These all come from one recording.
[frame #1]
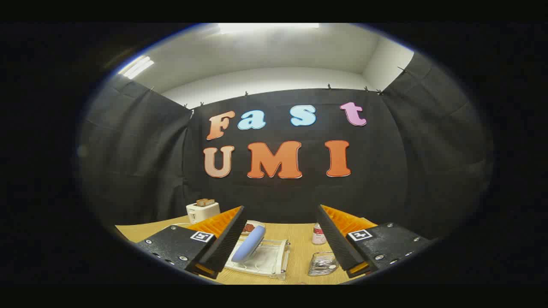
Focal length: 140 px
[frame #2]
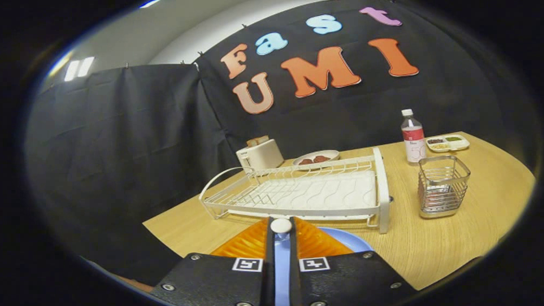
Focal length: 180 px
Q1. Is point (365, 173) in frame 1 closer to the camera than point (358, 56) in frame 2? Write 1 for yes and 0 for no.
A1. 0

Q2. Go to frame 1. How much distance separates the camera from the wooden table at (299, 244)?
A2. 504 mm

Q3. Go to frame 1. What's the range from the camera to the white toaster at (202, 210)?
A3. 583 mm

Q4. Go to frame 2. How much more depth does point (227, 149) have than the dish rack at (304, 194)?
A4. 728 mm

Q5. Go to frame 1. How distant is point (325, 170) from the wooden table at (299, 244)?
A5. 486 mm

